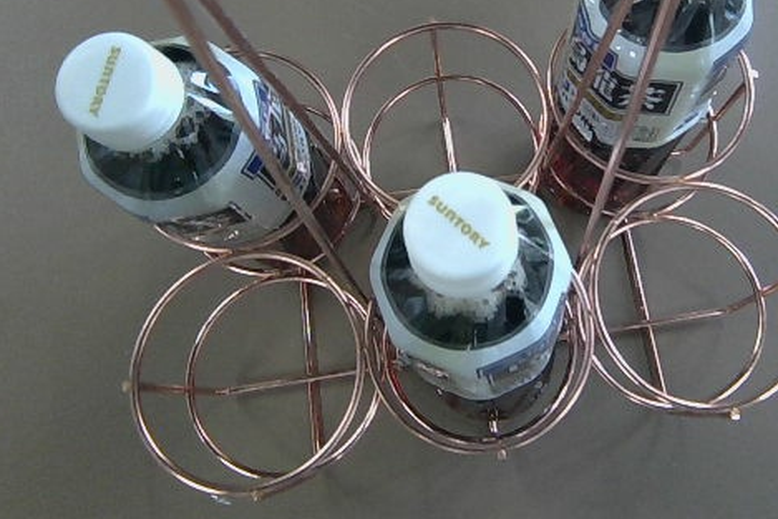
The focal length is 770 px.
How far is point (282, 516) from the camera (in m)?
0.375
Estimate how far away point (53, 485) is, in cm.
37.5
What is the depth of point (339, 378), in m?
0.396
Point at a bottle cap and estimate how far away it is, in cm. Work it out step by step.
Location: (120, 90)
Opposite edges: (68, 56), (171, 125)
Apparent size = sqrt((171 - 68)**2 + (125 - 56)**2) = 124 px
Real size ~ 3.6 cm
Distance = focal length * real size / apparent size = 770 * 3.6 / 124 = 22.4 cm
